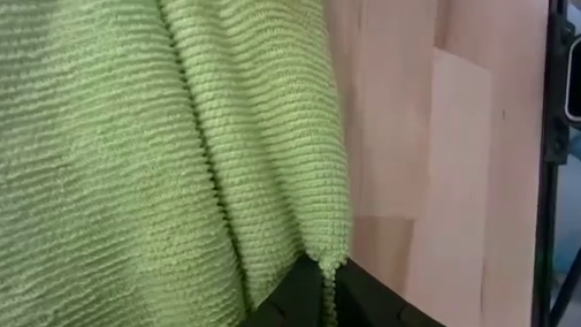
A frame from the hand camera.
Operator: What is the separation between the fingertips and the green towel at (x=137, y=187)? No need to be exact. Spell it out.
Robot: Six centimetres.
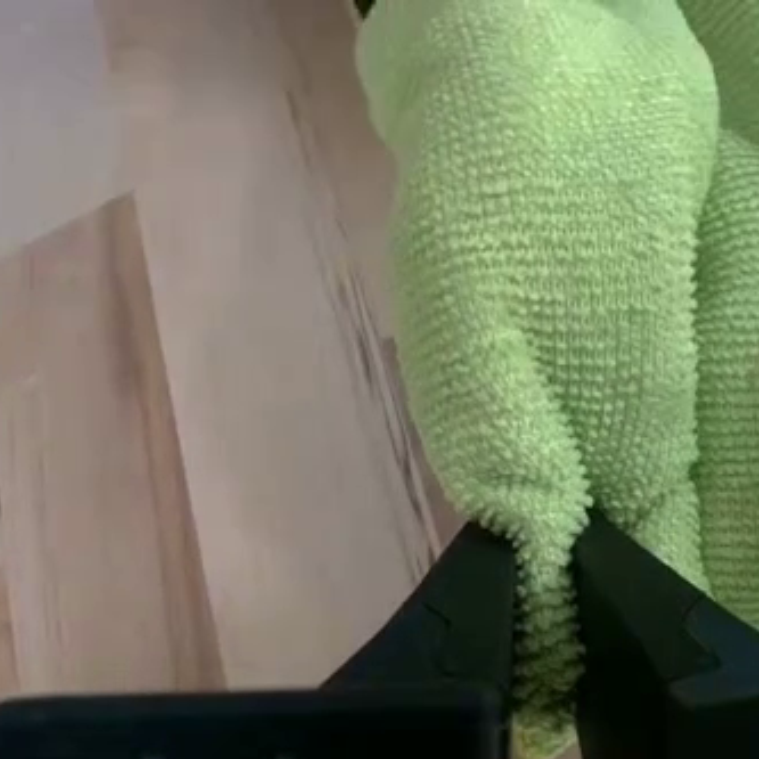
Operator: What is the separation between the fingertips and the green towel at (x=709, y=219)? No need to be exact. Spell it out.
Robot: Six centimetres.
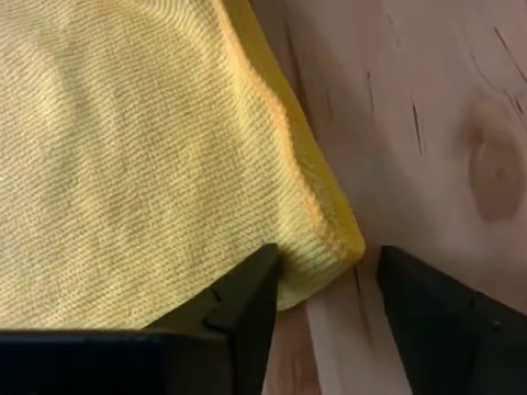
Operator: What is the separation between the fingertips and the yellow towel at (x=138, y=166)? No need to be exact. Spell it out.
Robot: Seven centimetres.
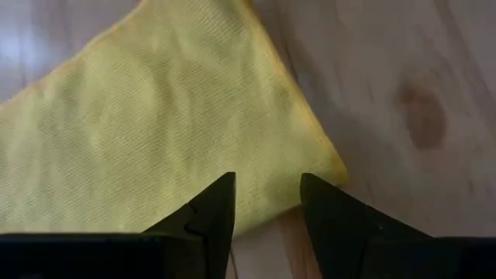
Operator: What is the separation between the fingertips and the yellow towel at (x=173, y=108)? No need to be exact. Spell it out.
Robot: Seven centimetres.
